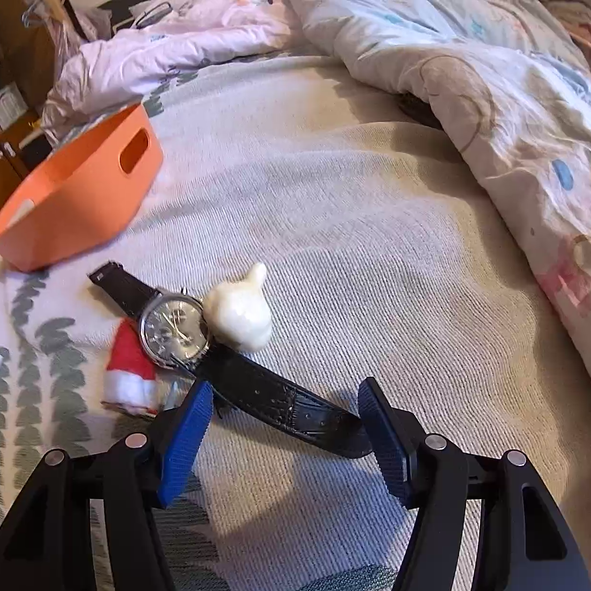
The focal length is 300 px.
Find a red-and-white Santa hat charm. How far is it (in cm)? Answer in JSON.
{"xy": [130, 370], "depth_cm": 12.1}
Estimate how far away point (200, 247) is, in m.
0.184
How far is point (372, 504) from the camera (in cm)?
9.4
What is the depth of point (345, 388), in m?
0.124
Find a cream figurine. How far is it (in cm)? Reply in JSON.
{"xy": [240, 313], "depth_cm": 11.8}
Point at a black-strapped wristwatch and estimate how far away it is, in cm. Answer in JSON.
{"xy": [178, 332], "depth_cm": 13.2}
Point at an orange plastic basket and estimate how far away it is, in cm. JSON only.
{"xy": [72, 193], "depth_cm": 15.1}
